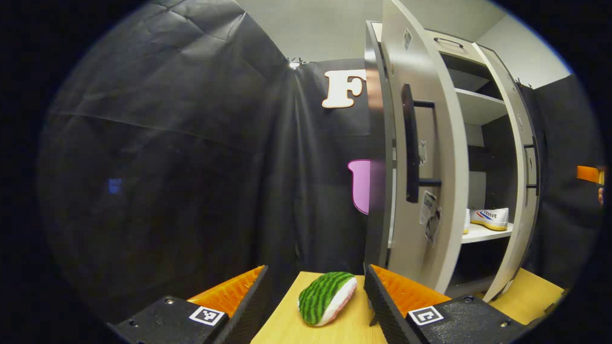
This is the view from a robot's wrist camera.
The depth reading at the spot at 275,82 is 85.6 cm.
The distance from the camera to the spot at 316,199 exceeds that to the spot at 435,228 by 81.7 cm.
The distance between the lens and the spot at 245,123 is 64.4 cm.
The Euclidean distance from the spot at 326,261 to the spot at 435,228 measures 95.2 cm.
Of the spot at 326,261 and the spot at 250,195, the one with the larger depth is the spot at 326,261.
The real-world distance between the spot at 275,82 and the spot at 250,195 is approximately 62.9 cm.
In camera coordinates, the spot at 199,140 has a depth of 43.1 cm.
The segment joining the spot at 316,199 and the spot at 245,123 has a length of 56.5 cm.
